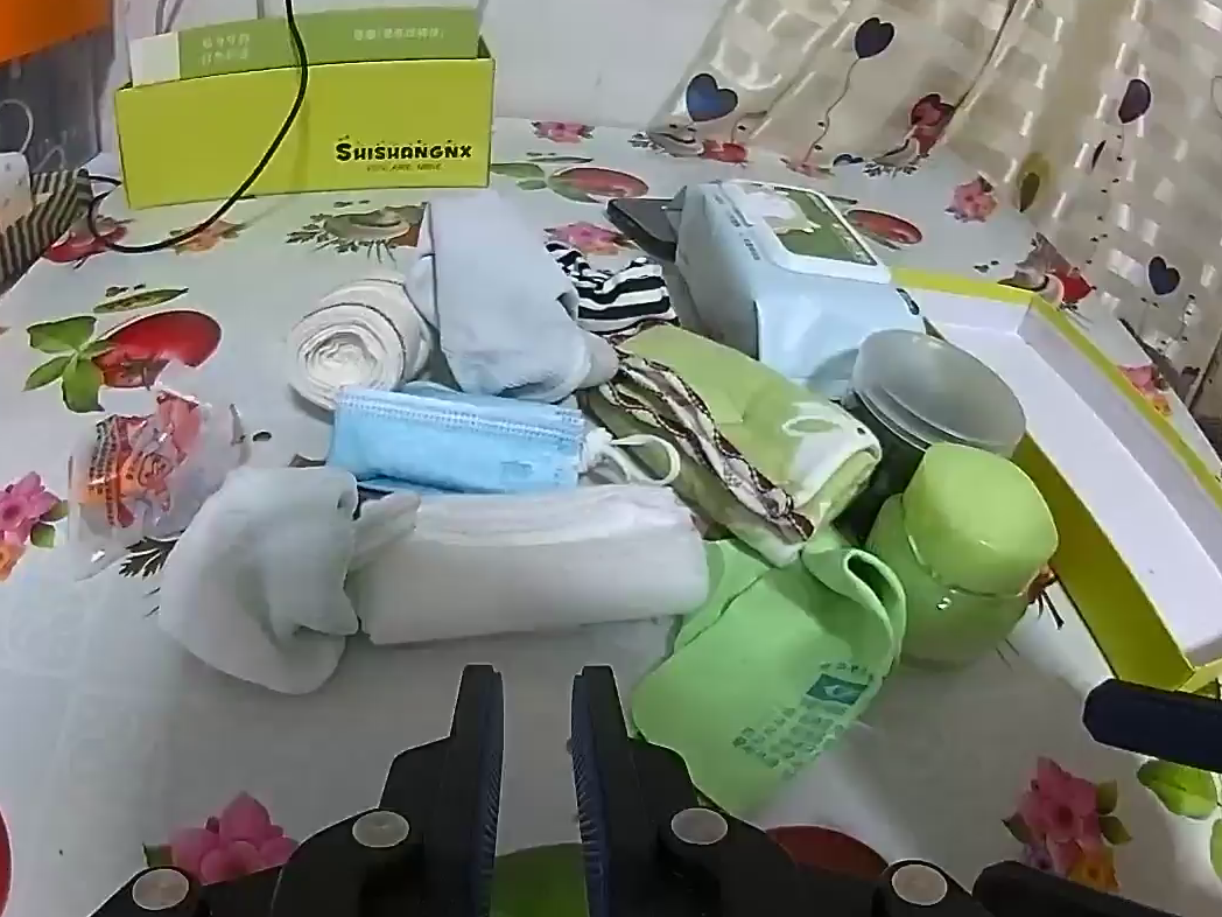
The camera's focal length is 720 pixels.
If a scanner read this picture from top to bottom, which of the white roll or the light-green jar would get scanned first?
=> the white roll
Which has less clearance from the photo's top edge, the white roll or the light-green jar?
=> the white roll
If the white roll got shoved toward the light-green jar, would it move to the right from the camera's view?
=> yes
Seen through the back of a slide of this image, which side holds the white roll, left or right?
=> right
